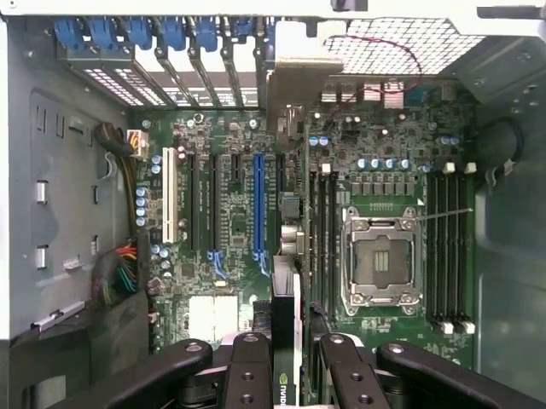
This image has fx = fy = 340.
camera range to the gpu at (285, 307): 5.0 inches
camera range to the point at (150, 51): 8.1 inches
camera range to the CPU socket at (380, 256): 12.4 inches
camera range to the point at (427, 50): 9.2 inches
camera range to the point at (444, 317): 12.4 inches
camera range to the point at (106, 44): 7.8 inches
